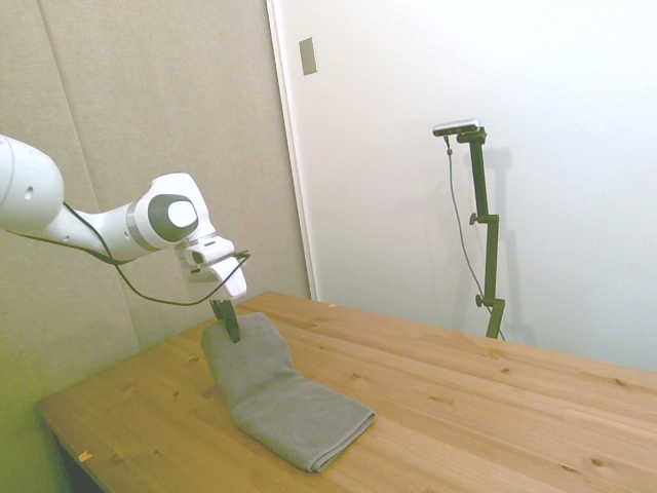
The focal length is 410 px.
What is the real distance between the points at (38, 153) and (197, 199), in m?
0.29
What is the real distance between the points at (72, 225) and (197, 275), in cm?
24.2
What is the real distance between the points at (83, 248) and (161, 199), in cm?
15.3
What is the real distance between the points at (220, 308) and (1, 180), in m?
0.43
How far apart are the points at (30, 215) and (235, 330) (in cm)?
42.2
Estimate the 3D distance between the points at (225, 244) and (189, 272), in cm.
14.3
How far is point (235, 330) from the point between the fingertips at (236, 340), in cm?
2.6
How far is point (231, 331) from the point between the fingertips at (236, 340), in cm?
2.9
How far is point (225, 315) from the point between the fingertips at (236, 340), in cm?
6.4
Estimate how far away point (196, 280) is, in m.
0.82
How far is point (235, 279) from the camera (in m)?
0.72
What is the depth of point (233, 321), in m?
0.81
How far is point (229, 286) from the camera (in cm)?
71.6
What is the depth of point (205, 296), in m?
0.81
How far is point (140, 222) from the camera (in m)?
0.65
